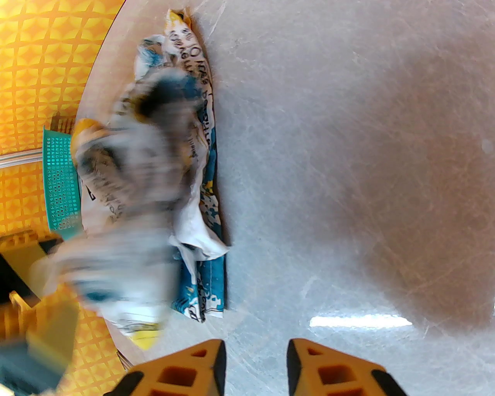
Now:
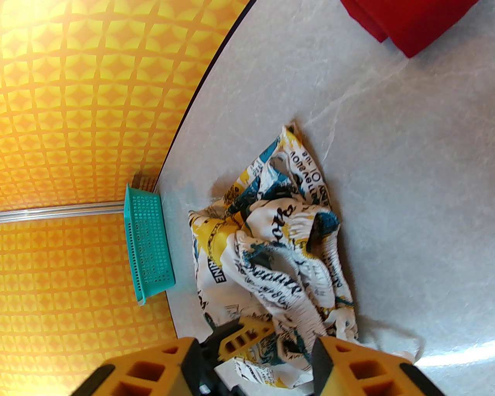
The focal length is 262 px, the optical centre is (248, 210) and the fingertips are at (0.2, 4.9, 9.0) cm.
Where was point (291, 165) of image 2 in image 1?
[169, 45]
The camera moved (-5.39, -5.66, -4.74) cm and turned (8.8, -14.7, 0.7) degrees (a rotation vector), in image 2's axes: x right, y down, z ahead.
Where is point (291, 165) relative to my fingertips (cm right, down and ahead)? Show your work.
Same point in image 1: (169, 45)
Lens distortion: too large to triangulate
Estimated depth: about 24.2 cm
Right of the camera = (x - centre x) * depth / focal length = (291 - 248) * 24.2 / 262 = 4.0 cm
Down from the camera = (y - centre y) * depth / focal length = (165 - 210) * 24.2 / 262 = -4.2 cm
From the fingertips = (right, down, depth) - fingertips = (4.0, -4.2, 24.2) - (0.2, 4.9, 9.0) = (3.8, -9.1, 15.2) cm
Between the fingers? no
